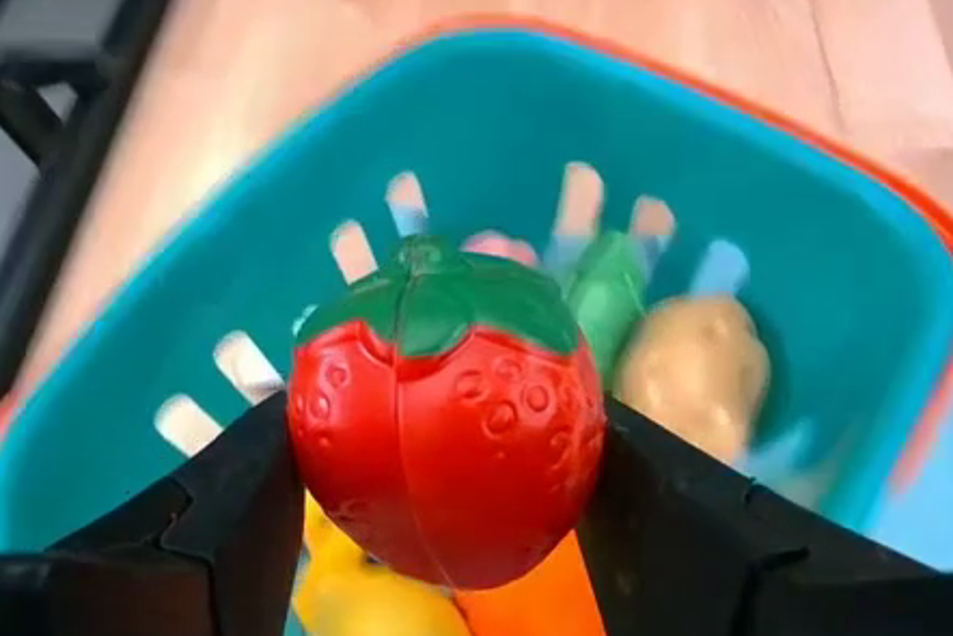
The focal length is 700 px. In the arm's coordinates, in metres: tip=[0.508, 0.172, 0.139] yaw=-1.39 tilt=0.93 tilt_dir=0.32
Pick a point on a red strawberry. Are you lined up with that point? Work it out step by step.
Red strawberry: pixel (449, 415)
Where the gripper would land if lowered vertically: (441, 425)
Error right in the image: about 0.004 m
Error up in the image: about -0.012 m
Image right, in the arm's axes = (cos(yaw), sin(yaw)) = (cos(-1.39), sin(-1.39)) = (0.180, -0.984)
Image up, in the arm's axes = (-sin(yaw), cos(yaw)) = (0.984, 0.180)
Move = error right * image right + error up * image up = 0.004 * (0.180, -0.984) + (-0.012) * (0.984, 0.180) = (-0.011, -0.006) m
New position = tip + move = (0.508, 0.172) + (-0.011, -0.006) = (0.497, 0.166) m
Length of the move = sqrt((-0.011)^2 + (-0.006)^2) = 0.013 m
Lined up (within 0.02 m)? 0.013 < 0.02, so yes
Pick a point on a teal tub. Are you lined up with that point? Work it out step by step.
Teal tub: pixel (803, 231)
Where the gripper would land if lowered vertically: (441, 425)
Error right in the image: about 0.094 m
Error up in the image: about 0.074 m
Image right, in the arm's axes = (cos(yaw), sin(yaw)) = (cos(-1.39), sin(-1.39)) = (0.180, -0.984)
Image up, in the arm's axes = (-sin(yaw), cos(yaw)) = (0.984, 0.180)
Move = error right * image right + error up * image up = 0.094 * (0.180, -0.984) + 0.074 * (0.984, 0.180) = (0.090, -0.079) m
New position = tip + move = (0.508, 0.172) + (0.090, -0.079) = (0.598, 0.093) m
Length of the move = sqrt(0.090^2 + (-0.079)^2) = 0.120 m
Lined up (within 0.02 m)? 0.120 >= 0.02, so no
